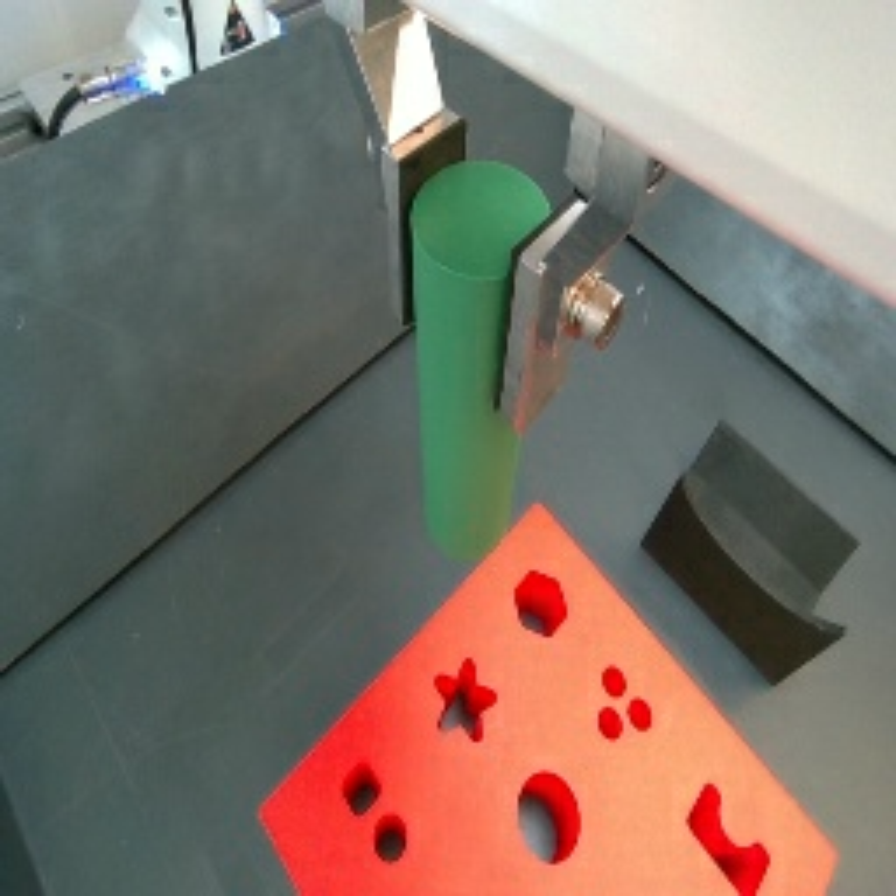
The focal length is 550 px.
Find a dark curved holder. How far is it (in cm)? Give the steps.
Location: (740, 575)
Endpoints: (708, 610), (806, 500)
Size in the image = √((806 − 708)² + (610 − 500)²) = 147 px
True size ≈ 10.8 cm
Distance = focal length × true size / size in the image = 550 × 10.8 / 147 = 40.4 cm
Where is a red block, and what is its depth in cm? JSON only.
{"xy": [537, 680], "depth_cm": 33.1}
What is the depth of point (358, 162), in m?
0.462
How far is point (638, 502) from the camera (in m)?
0.452
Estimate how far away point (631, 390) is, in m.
0.506
